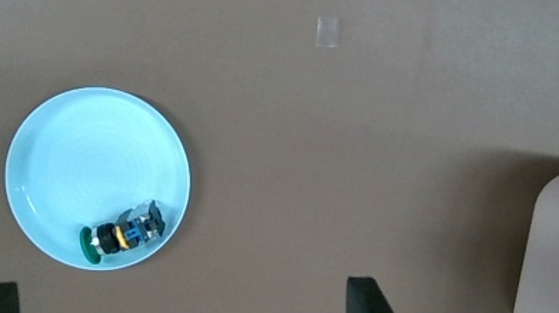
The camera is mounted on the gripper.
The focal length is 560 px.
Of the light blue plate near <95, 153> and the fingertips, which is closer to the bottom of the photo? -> the fingertips
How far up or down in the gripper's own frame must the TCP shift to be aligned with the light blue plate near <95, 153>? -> down 1.8 inches
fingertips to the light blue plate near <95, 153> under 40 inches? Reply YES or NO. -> YES
